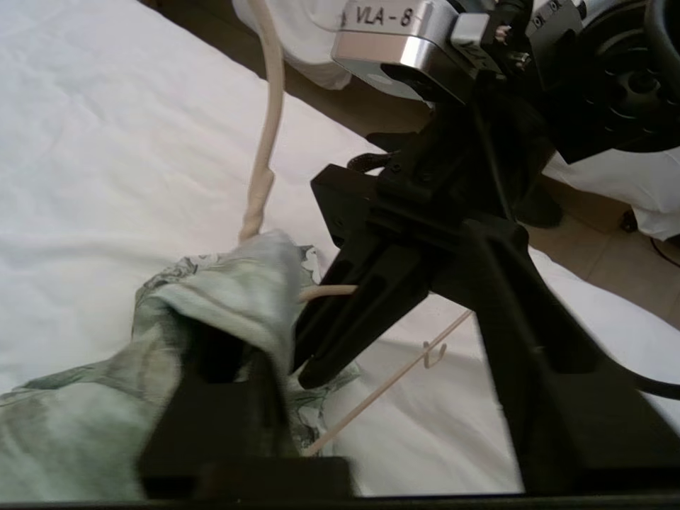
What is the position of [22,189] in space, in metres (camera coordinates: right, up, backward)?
(-0.357, 0.074, -0.514)

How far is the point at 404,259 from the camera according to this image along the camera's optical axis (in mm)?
199

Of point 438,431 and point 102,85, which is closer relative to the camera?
point 438,431

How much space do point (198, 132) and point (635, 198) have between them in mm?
864

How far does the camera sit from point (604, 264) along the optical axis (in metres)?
1.199

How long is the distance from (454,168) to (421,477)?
0.269 m

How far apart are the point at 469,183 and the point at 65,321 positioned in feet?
1.297

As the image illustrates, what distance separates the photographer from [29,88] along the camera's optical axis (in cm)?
61.0

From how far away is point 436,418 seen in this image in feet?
1.273

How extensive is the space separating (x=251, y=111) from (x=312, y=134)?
3.52 inches

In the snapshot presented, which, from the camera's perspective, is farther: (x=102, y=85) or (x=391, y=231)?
(x=102, y=85)

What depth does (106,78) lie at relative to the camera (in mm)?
623

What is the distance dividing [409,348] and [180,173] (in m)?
0.323

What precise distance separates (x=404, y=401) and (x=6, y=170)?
514 mm

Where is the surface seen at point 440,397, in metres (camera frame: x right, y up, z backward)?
(0.087, -0.123, -0.398)

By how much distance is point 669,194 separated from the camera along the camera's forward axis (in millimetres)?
898

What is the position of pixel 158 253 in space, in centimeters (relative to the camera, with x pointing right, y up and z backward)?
(-18.4, 0.2, -46.7)

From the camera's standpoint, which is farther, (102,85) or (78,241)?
(102,85)

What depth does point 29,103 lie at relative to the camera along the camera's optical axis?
1.949 ft

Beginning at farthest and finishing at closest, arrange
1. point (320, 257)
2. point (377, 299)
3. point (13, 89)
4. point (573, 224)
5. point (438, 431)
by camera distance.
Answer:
point (573, 224), point (13, 89), point (320, 257), point (438, 431), point (377, 299)

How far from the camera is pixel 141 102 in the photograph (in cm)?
59.8

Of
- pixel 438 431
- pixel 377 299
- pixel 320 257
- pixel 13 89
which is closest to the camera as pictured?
pixel 377 299

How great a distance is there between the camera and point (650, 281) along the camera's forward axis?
117.6 centimetres
